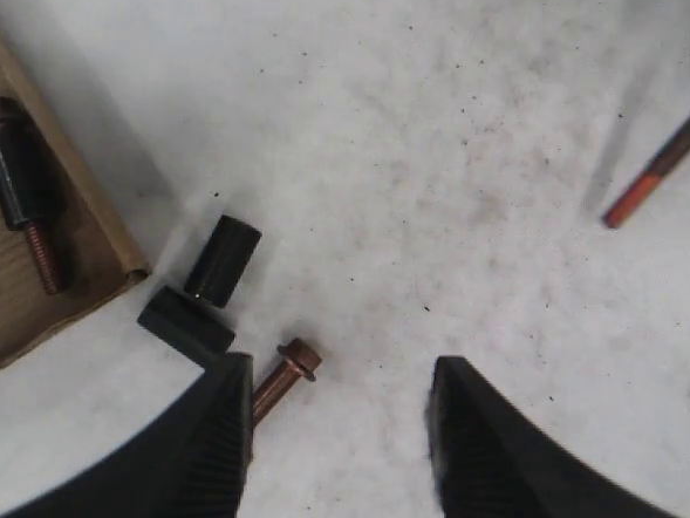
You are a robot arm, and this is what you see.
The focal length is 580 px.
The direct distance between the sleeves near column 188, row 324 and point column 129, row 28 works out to twelve centimetres.
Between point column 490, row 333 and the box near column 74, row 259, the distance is eighteen centimetres.
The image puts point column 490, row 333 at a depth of twenty-six centimetres.
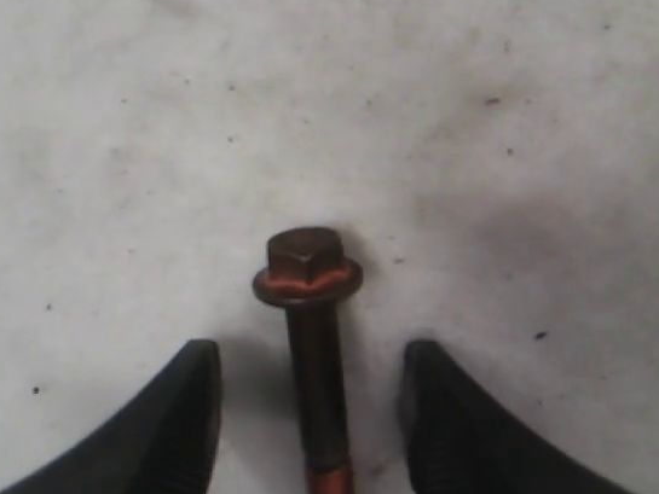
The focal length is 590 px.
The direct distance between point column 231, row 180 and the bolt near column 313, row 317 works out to three centimetres.
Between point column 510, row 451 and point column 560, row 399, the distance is five centimetres.
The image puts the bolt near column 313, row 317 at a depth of eleven centimetres.
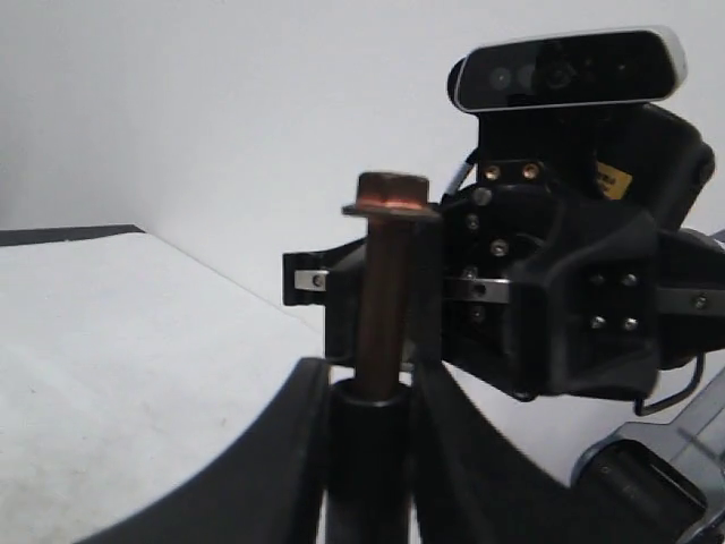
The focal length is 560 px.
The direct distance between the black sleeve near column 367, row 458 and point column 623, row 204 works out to ten centimetres.
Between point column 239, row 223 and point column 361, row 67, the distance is twenty-seven centimetres.
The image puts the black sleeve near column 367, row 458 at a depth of ten centimetres.
